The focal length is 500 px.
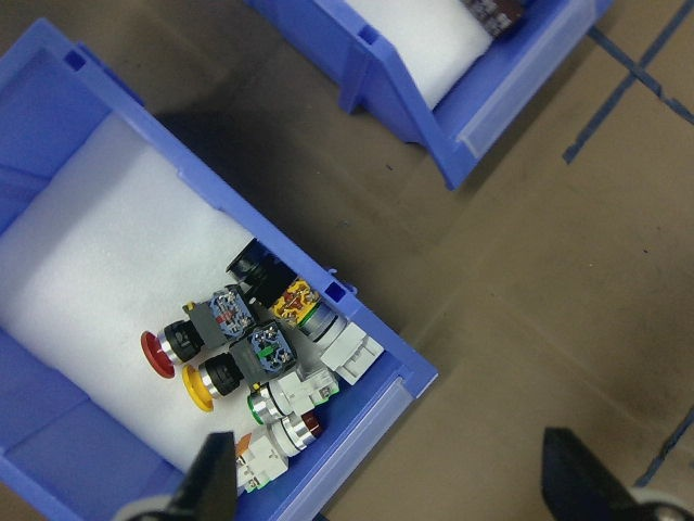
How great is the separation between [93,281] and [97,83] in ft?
0.538

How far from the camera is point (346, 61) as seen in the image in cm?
33.2

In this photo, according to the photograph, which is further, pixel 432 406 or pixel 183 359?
pixel 432 406

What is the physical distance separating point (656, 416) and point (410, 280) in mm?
255

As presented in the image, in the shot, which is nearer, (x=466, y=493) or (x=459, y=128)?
(x=459, y=128)

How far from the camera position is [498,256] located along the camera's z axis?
0.432m

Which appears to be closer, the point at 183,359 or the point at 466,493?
the point at 183,359

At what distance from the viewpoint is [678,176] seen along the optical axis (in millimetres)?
444

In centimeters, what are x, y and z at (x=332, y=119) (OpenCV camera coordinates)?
(-1.6, -11.6, 41.7)

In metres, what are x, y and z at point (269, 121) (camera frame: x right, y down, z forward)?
(-0.067, -0.114, 0.412)

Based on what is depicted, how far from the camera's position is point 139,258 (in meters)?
0.384

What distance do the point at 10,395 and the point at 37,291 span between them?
0.276ft

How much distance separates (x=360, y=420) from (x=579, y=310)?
22.3cm

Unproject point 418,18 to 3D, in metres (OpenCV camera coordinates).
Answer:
(0.053, -0.192, 0.400)

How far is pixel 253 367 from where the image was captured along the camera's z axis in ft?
1.166

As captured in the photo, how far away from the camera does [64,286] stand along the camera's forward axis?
37.8 cm

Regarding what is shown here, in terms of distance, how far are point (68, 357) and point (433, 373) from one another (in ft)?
0.898

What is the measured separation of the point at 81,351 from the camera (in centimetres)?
38.1

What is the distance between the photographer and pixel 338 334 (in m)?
0.360

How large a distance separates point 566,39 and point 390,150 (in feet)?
0.499

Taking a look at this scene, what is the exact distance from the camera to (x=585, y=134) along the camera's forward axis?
43.6 centimetres

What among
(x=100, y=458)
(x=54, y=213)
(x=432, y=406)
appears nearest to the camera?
(x=100, y=458)

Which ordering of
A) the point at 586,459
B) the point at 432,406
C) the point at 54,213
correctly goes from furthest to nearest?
the point at 432,406, the point at 54,213, the point at 586,459
